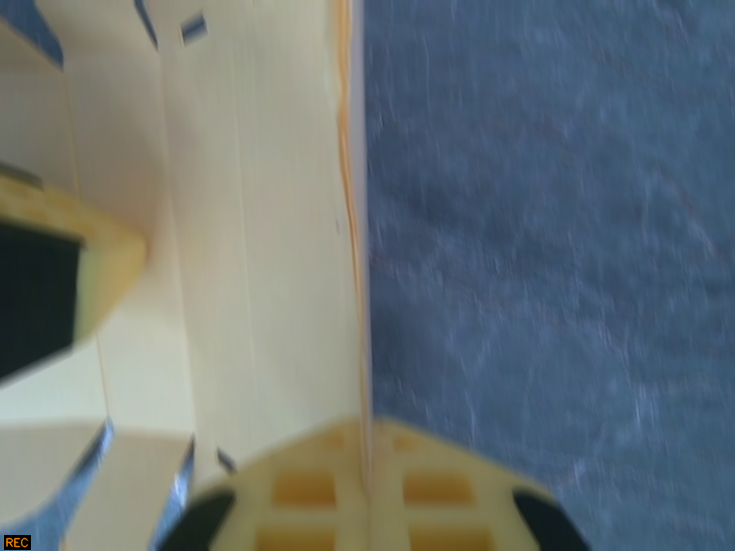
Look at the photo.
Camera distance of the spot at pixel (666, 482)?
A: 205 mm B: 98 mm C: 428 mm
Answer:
A
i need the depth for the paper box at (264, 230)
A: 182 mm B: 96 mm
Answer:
A
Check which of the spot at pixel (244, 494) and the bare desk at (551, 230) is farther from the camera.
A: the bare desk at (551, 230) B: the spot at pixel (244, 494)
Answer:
A
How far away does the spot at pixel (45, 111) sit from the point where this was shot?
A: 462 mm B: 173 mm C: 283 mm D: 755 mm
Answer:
B
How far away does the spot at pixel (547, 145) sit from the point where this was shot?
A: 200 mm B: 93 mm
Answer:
A
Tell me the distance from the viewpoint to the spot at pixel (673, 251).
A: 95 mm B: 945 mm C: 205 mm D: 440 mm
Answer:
C
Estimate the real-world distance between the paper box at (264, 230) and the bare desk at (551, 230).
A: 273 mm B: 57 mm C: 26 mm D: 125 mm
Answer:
D
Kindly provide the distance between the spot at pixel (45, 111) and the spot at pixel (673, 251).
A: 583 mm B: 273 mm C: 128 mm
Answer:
B
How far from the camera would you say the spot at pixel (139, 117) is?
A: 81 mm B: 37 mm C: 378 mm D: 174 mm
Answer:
D
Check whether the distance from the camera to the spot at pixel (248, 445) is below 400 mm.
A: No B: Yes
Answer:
B
